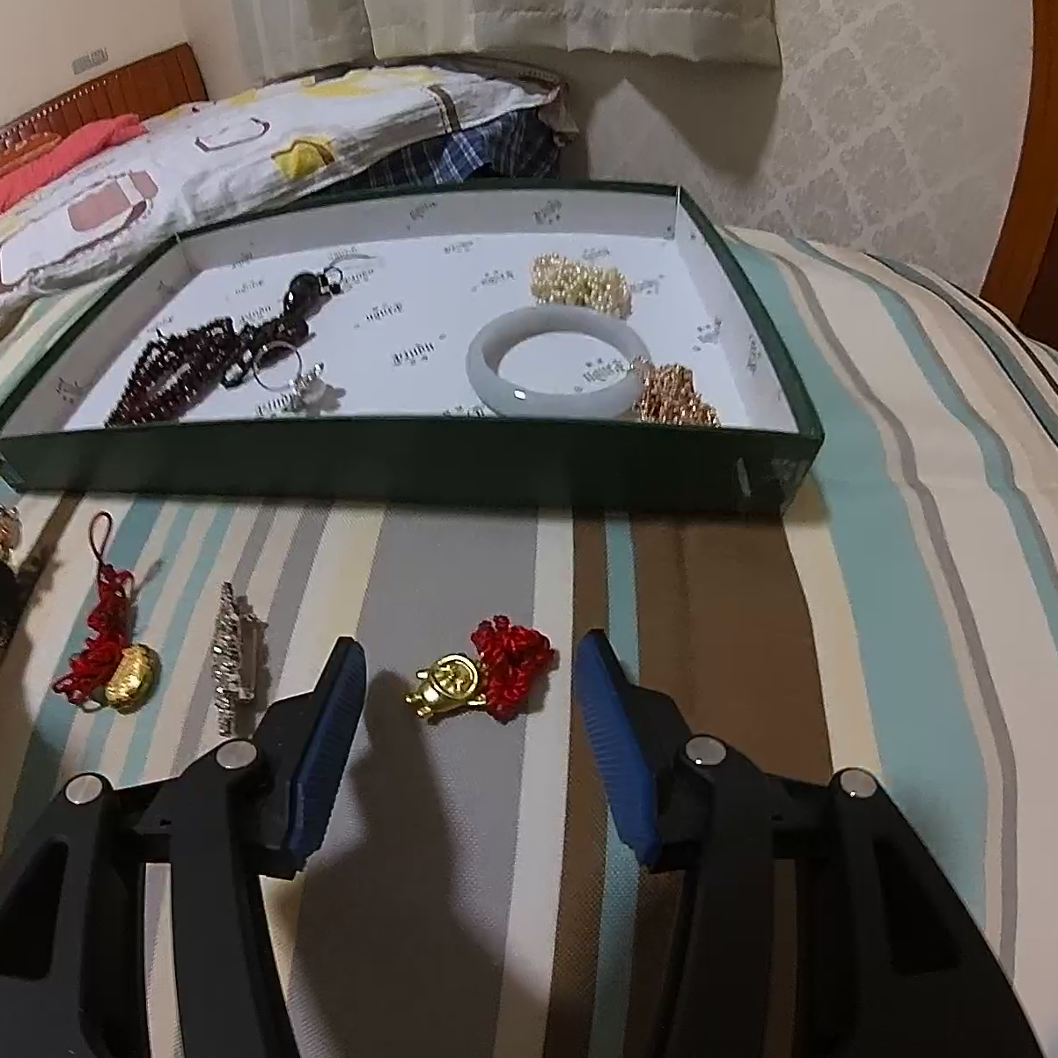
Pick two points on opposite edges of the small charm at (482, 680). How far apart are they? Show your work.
Physical span ~ 3.1 cm
Edges: (439, 715), (542, 634)
Span in the image = sqrt((542 - 439)**2 + (715 - 634)**2) = 131 px
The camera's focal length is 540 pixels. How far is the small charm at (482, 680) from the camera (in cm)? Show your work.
Distance = focal length * physical span / span in the image = 540 * 3.1 / 131 = 12.8 cm
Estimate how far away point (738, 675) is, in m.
0.119
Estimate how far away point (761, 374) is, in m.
0.159
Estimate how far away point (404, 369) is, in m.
0.207
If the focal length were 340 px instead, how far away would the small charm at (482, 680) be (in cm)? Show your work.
Distance = focal length * physical span / span in the image = 340 * 3.1 / 131 = 8.0 cm
